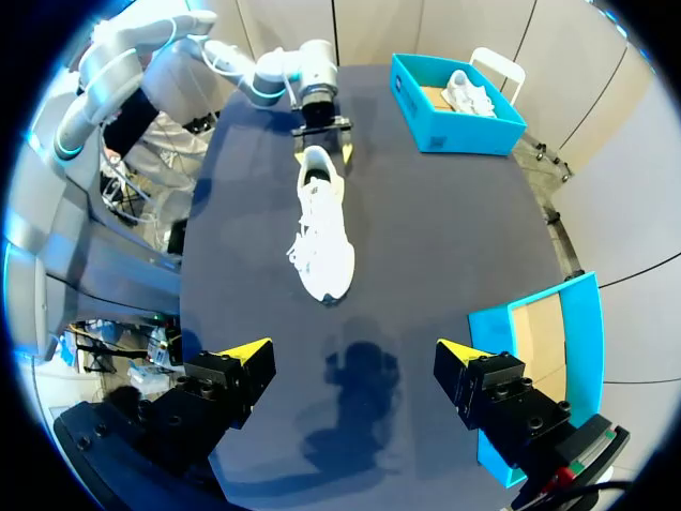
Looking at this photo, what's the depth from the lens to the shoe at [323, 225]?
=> Roughly 37.4 cm from the viewpoint.
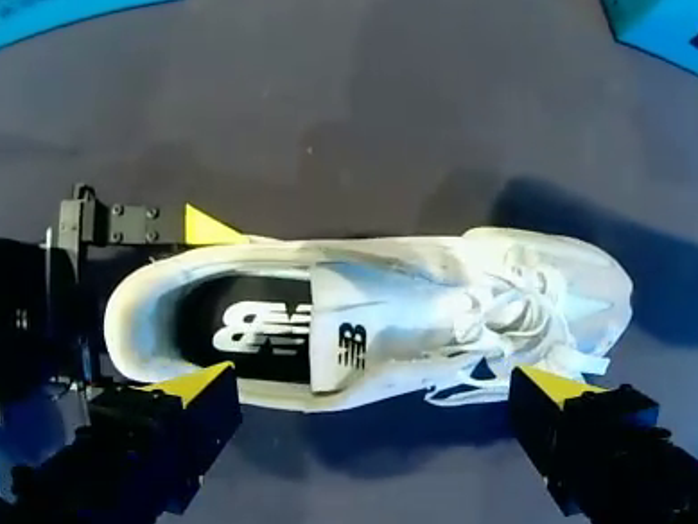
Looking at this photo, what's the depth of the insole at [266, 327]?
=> Roughly 19.8 cm from the viewpoint.
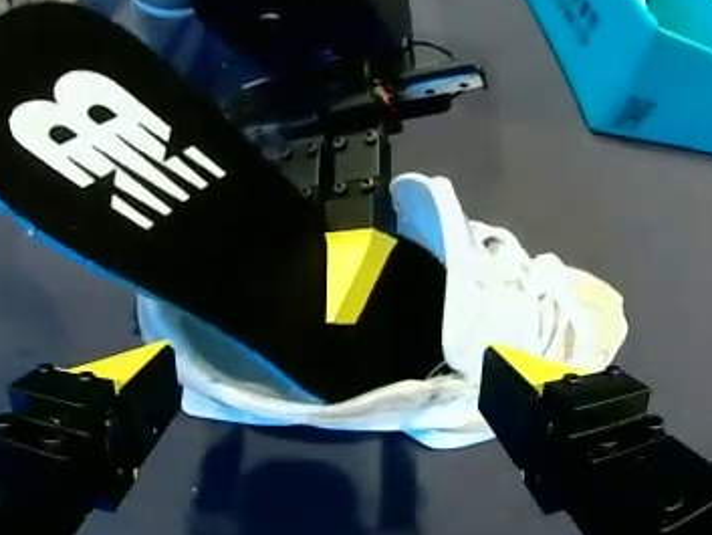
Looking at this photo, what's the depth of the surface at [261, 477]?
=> Roughly 23.3 cm from the viewpoint.
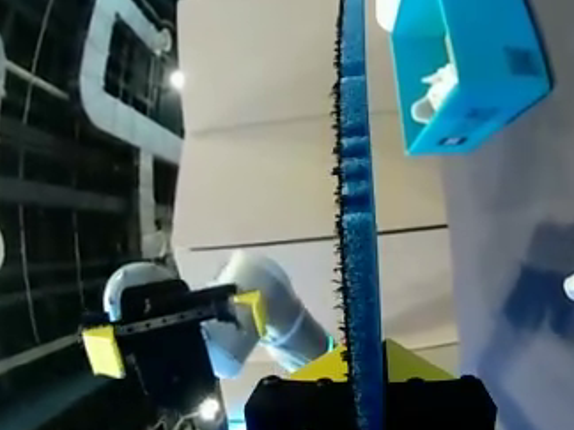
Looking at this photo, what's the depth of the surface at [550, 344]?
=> Roughly 43.5 cm from the viewpoint.
